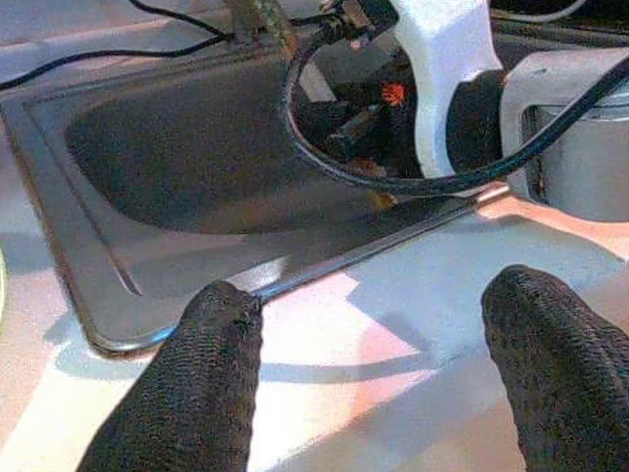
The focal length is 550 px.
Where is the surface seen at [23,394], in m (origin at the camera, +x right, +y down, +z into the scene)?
(-0.097, 0.053, 0.178)

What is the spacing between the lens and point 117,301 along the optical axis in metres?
0.210

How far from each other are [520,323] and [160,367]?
0.186 ft

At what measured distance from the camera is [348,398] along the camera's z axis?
0.561 feet

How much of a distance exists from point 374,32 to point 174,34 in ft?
1.411

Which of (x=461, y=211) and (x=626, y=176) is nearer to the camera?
(x=626, y=176)

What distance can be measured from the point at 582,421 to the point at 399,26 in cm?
17.4

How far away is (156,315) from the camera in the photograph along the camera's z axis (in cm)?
20.2

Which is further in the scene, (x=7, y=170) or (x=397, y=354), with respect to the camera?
(x=7, y=170)

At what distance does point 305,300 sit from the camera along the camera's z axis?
21.1cm

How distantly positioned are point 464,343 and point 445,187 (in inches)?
2.20

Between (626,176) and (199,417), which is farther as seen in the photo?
(626,176)

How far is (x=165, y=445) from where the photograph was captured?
61mm

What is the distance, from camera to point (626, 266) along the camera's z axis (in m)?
0.220

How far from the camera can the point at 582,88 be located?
18.1cm

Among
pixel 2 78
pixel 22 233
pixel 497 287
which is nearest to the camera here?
pixel 497 287

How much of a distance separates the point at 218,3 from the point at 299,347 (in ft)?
1.694

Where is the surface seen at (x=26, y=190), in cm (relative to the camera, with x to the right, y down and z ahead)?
(-16.9, -2.6, 32.0)

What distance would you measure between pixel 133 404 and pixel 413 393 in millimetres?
127

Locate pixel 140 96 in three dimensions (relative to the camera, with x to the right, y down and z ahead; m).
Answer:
(-0.159, -0.127, 0.502)

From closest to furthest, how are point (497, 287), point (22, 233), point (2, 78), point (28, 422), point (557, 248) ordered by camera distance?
point (497, 287)
point (28, 422)
point (557, 248)
point (22, 233)
point (2, 78)

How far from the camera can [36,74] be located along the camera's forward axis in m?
0.529

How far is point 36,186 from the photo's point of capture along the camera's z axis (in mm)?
315
